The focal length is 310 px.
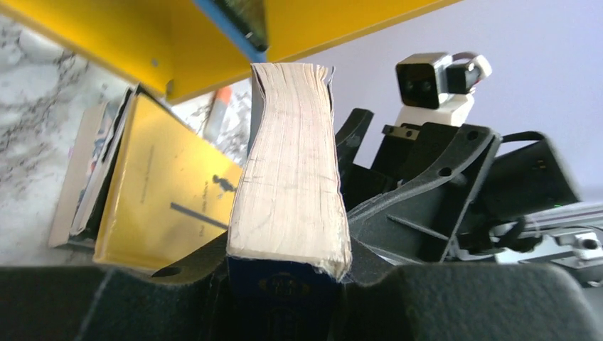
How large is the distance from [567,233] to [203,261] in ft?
2.808

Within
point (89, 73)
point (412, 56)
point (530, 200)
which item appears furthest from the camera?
point (89, 73)

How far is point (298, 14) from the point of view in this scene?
1.128ft

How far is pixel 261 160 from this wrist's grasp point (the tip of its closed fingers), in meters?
0.073

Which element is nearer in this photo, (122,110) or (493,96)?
(122,110)

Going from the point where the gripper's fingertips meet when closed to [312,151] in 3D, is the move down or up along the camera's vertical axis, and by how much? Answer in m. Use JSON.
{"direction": "up", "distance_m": 0.025}

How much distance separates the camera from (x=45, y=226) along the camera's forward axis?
0.752 feet

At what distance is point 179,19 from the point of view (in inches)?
16.22

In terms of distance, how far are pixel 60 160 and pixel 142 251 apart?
4.07 inches

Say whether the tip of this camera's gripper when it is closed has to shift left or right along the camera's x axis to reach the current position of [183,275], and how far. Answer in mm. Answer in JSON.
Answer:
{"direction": "left", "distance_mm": 20}

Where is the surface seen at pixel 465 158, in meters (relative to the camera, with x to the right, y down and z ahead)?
(0.102, -0.010, 0.193)

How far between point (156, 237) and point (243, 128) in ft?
1.145

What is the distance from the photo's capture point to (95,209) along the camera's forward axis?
8.96 inches

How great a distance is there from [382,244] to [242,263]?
14.1cm

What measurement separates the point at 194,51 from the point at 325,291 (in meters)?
0.398

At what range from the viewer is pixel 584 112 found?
591 mm

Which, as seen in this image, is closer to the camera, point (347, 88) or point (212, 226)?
point (212, 226)

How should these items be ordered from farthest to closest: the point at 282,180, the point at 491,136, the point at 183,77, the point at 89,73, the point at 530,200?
the point at 183,77 → the point at 89,73 → the point at 530,200 → the point at 491,136 → the point at 282,180

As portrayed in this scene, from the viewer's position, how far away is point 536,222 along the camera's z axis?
2.270ft

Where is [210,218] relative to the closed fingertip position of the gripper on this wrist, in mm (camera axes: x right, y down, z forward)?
(-94, 29, 182)

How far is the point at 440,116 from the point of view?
25.3 cm

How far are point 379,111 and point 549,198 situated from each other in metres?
0.448

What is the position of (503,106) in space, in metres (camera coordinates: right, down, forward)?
(0.401, -0.135, 0.612)

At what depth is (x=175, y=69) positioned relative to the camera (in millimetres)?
394

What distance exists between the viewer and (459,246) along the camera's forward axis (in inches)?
12.41

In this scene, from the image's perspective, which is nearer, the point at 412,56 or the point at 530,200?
the point at 530,200

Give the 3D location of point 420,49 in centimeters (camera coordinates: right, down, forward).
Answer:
(22.3, -24.0, 58.8)
